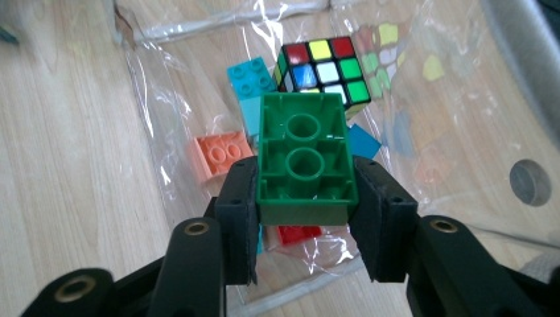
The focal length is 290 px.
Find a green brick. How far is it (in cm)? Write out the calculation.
Pixel: (304, 155)
Edge pixels: (258, 159), (351, 159)
Size in pixels = 351 − 258 = 93 px
Physical size ≈ 2.8 cm
Depth = focal length × physical size ÷ size in pixels = 290 × 2.8 ÷ 93 = 8.7 cm
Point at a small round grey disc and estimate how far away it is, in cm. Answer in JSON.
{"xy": [528, 182], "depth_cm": 29.5}
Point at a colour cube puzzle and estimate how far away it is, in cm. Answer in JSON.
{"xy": [320, 68], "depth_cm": 20.8}
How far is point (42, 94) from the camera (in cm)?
22.3
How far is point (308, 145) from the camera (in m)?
0.089
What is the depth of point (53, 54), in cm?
23.2
